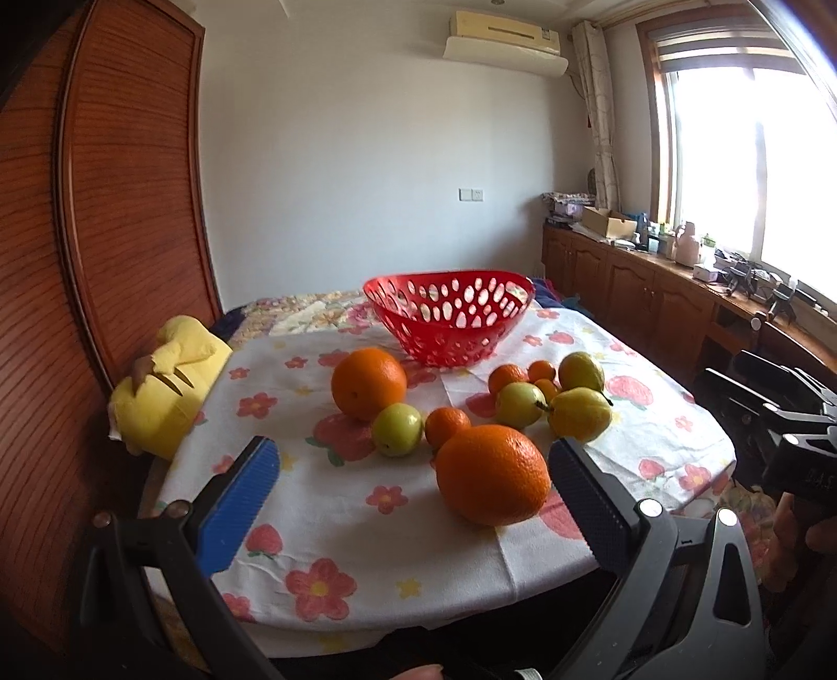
Would a person carrying the yellow plush toy over to the red basket located at (411, 303) have to move it toward the right or the left side of the photo?

right

The location of the white cloth located at (355, 551): how do I move the yellow plush toy located at (152, 409) there, using the camera's left/right, up/down and forward/back?

right 44.3 centimetres, then down 4.3 centimetres, then back 22.6 centimetres

Does the width of the small green apple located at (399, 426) exceed 2 centimetres?

yes

what's the camera-frame offset from the large orange located at (492, 478) to the white cloth located at (355, 551) (left/right, up/down, forward/back)?

left 10.0 centimetres, then down 7.1 centimetres, then forward 1.0 centimetres

Taking the small green apple as the starting point, is the red basket located at (411, 303) up or down in the frame?

up

